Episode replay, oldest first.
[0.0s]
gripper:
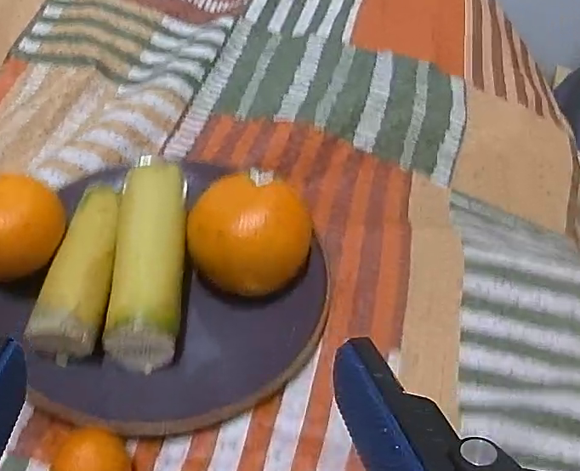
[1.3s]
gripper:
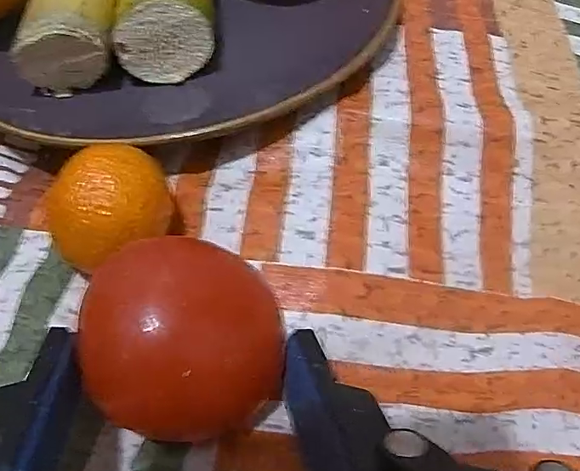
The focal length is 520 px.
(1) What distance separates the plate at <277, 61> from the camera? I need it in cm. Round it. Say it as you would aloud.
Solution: eighteen centimetres
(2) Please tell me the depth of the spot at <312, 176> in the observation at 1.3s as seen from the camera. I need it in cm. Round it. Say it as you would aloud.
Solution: sixteen centimetres
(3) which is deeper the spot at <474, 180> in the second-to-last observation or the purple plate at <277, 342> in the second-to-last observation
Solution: the spot at <474, 180> in the second-to-last observation
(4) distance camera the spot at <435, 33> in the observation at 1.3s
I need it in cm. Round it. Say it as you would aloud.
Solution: nineteen centimetres
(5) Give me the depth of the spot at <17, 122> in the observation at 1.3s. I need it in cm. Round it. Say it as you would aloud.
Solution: sixteen centimetres
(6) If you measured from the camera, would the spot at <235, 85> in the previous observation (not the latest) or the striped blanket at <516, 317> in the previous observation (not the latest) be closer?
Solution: the striped blanket at <516, 317> in the previous observation (not the latest)
